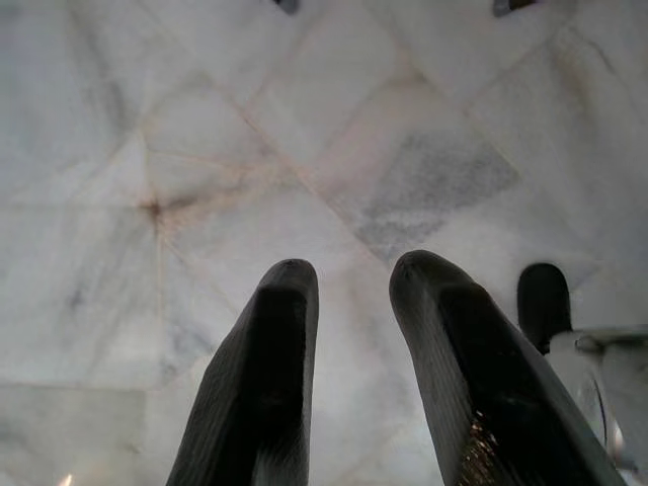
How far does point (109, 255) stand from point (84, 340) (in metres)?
0.166

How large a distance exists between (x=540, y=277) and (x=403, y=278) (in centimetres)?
61.7

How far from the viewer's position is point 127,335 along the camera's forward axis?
2.407ft

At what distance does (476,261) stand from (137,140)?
0.621 metres

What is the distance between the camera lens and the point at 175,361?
2.360ft

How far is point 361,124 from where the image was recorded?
0.668 meters

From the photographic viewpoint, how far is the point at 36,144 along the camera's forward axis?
0.800 m

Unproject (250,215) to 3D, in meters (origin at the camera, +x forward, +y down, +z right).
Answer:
(0.693, -0.050, -0.128)

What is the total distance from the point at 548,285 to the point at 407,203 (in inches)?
9.73

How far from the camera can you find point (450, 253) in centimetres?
65.3

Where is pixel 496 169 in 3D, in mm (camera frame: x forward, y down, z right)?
(644, -119, 269)

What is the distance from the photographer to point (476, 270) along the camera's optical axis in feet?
2.129

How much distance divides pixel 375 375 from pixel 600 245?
1.328ft

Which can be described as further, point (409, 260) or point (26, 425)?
point (26, 425)

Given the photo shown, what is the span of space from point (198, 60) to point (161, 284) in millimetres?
398

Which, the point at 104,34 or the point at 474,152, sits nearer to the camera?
the point at 474,152

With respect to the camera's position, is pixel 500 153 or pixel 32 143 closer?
pixel 500 153

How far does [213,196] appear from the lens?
0.701 metres

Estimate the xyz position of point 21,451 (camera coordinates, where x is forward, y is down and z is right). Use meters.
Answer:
(0.784, 0.396, -0.586)

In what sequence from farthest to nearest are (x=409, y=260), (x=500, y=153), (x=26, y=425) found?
(x=26, y=425) > (x=500, y=153) > (x=409, y=260)

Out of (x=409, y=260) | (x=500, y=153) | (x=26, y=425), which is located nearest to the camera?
(x=409, y=260)

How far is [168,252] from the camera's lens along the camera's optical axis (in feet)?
2.353

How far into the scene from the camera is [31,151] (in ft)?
2.628
